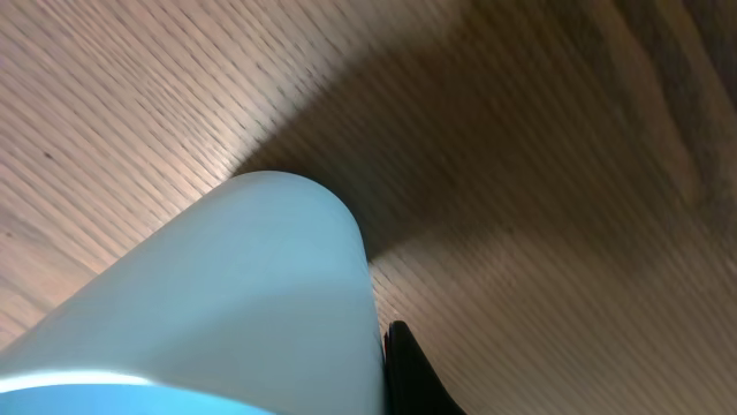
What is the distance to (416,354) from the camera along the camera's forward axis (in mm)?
76

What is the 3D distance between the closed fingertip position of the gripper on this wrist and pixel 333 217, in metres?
0.035

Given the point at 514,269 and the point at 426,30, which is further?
the point at 514,269

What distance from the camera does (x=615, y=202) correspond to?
0.369ft

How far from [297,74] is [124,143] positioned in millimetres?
69

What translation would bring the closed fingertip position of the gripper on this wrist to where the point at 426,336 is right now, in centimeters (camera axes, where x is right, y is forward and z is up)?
(2.3, 5.3, -1.7)

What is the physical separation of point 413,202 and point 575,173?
0.049 meters

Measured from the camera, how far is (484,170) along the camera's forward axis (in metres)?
0.114

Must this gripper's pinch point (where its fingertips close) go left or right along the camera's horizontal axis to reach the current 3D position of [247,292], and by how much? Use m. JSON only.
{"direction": "left", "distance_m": 0.021}

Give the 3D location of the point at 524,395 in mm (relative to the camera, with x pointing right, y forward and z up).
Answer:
(64, 156, -79)

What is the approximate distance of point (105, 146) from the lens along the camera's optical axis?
0.428 ft

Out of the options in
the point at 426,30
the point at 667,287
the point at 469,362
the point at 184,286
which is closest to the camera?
the point at 184,286

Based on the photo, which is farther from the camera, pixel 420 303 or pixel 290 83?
pixel 420 303

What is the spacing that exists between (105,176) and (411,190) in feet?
0.368

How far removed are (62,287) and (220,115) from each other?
123mm

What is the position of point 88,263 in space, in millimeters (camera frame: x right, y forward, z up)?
(-121, 158, -24)

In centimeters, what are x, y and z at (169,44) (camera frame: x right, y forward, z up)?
(-6.0, 11.1, 4.9)

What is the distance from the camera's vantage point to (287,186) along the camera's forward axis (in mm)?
111

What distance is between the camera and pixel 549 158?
0.109 metres

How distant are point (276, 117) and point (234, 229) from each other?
0.047 metres

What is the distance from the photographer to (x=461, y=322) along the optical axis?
0.468ft

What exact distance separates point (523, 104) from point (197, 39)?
0.096 m

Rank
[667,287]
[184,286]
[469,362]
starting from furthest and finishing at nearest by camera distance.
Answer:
[469,362] > [667,287] > [184,286]

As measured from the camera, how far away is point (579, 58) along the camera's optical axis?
0.096 m

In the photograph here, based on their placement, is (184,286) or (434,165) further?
(434,165)

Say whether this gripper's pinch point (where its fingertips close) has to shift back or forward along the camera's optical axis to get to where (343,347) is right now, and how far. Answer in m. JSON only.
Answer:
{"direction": "back", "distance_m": 0.028}

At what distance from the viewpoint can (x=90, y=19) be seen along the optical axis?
0.111m
